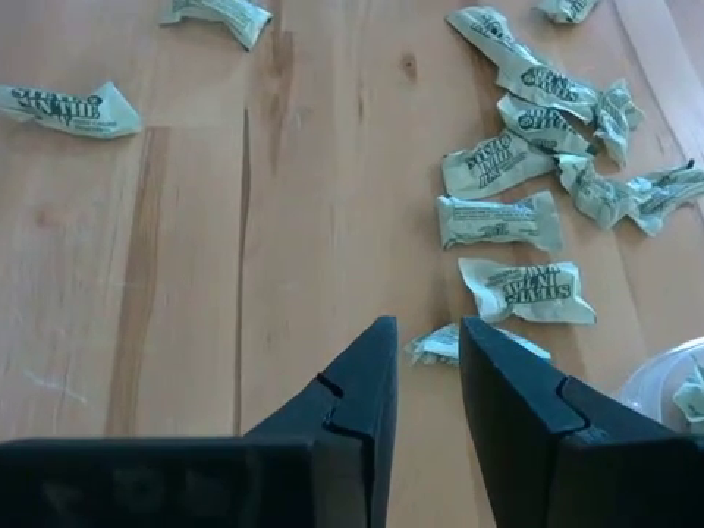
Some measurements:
1. Which is farther from the spot the photo was taken from, the surface at [668, 333] or the surface at [382, 461]?
the surface at [668, 333]
2. Along the viewing direction, how far away is the surface at [35, 335]? No need to be exact.
approximately 0.19 m
3. Give the depth of the surface at [294, 370] relative to the camera. No need to be exact.
approximately 0.19 m
4. camera to the surface at [541, 211] distance pls
No need to be exact.
approximately 0.21 m
5. I'm checking: the surface at [141, 244] further than 0.41 m from the camera? (yes/no)
no
